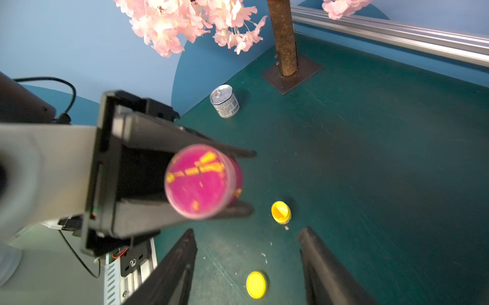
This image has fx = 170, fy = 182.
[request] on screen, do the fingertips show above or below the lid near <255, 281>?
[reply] In the 2D image, the fingertips are above the lid near <255, 281>.
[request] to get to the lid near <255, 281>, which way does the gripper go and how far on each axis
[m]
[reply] Approximately 0.016 metres right, 0.232 metres down and 0.097 metres forward.
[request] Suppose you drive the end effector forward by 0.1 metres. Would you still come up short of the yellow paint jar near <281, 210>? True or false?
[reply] true
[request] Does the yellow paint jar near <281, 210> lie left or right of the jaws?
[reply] The answer is right.
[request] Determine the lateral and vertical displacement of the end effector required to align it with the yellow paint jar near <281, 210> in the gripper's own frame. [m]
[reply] To center the yellow paint jar near <281, 210> on the tool axis, the gripper moves 0.064 metres right and 0.155 metres down.
